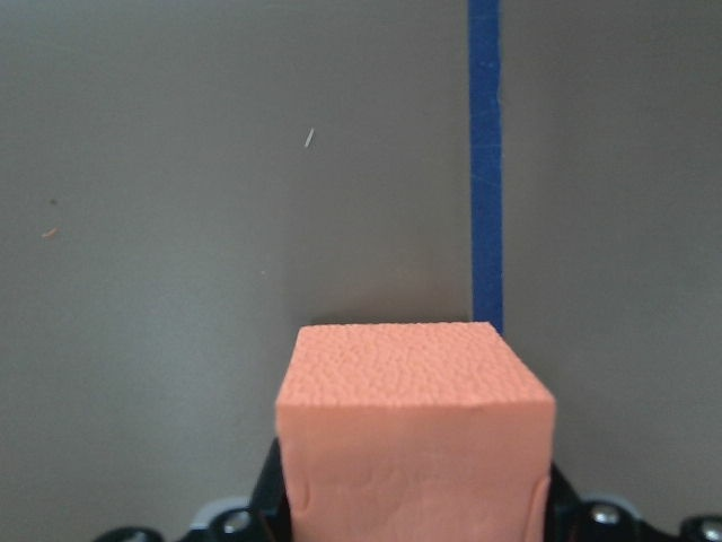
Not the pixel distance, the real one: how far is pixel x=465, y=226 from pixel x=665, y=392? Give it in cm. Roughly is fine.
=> 9
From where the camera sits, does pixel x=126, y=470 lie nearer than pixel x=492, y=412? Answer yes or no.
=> no
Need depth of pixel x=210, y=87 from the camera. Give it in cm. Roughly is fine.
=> 16
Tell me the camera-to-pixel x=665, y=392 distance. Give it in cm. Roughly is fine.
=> 17
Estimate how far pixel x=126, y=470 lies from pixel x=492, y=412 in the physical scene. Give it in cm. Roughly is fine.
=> 13
